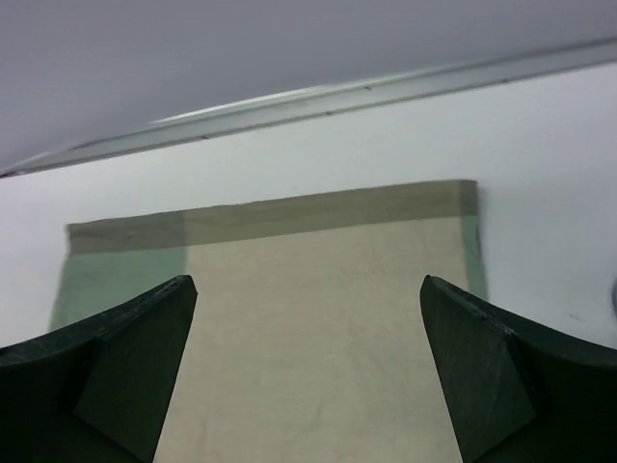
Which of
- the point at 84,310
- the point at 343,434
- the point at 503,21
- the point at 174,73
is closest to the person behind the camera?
the point at 343,434

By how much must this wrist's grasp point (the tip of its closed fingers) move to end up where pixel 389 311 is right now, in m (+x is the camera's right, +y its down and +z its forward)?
(0.081, 0.057, 0.216)

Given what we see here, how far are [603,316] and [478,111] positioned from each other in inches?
8.91

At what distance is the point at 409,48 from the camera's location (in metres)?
0.413

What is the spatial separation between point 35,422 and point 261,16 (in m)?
0.404

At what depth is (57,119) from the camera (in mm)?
576

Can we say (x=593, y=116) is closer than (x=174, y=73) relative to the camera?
Yes

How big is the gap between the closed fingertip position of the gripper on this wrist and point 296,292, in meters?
0.260

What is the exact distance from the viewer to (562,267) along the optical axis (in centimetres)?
32.6

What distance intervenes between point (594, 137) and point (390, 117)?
197 mm

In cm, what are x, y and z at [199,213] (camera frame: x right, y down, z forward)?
(-13.7, -2.1, 49.1)

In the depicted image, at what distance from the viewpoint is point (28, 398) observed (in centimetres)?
6.3

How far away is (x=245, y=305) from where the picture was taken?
423mm

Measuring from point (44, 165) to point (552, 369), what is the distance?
31.45 inches

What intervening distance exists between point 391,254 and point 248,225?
0.572 feet

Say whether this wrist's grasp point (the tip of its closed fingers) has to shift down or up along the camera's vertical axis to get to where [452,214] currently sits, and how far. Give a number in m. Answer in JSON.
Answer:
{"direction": "up", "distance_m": 0.036}

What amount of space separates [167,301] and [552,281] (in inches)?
13.00

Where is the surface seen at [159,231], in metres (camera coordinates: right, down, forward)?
(-0.194, 0.001, 0.505)

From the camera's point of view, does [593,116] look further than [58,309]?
No

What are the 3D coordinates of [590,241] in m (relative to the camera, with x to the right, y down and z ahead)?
(0.247, 0.010, 0.325)

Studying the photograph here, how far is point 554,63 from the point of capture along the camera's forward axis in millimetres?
397

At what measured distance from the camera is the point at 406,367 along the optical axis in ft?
1.126

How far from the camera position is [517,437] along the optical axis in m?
0.079

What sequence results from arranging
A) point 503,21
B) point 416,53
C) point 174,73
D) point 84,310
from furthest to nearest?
point 84,310 > point 174,73 > point 416,53 > point 503,21

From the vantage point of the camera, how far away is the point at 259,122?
1.667ft

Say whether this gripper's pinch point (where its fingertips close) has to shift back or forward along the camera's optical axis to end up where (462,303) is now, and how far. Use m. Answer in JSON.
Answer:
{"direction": "back", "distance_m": 0.042}
